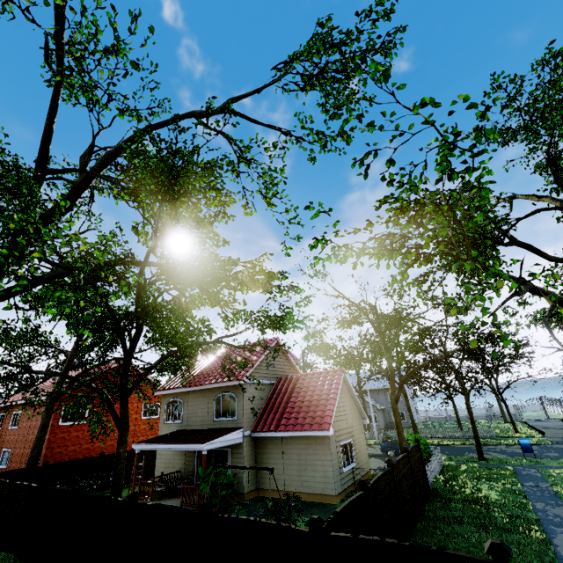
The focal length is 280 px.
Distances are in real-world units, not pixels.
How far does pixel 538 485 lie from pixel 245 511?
50.5 ft

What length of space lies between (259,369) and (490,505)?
13.6 m

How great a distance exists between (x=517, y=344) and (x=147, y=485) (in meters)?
19.5

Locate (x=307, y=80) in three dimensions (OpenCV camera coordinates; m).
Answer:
(1.27, -9.86, 13.81)

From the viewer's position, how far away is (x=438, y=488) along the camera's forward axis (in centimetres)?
1488

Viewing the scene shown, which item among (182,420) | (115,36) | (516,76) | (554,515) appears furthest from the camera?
(182,420)

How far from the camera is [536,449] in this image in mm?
23812

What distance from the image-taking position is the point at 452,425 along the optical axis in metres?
43.0

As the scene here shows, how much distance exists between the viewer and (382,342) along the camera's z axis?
66.9 ft

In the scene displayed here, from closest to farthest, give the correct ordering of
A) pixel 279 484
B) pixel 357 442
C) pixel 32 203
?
1. pixel 32 203
2. pixel 279 484
3. pixel 357 442

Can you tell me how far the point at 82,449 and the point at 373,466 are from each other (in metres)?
23.4

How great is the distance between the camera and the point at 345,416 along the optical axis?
1769 cm

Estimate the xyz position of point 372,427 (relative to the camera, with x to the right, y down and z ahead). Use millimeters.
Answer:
(14070, 22498, 43500)

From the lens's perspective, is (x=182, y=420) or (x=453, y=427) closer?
(x=182, y=420)

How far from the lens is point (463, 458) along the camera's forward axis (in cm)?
2214

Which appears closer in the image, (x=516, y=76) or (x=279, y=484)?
(x=516, y=76)

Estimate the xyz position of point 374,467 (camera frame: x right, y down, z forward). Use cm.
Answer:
(691, 1386, 2097)

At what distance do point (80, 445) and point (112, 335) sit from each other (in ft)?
51.7

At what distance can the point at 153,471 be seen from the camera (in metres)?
22.5

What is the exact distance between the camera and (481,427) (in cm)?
3838

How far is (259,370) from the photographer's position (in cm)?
1972

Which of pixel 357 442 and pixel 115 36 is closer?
pixel 115 36

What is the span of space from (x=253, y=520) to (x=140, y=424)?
1046 inches
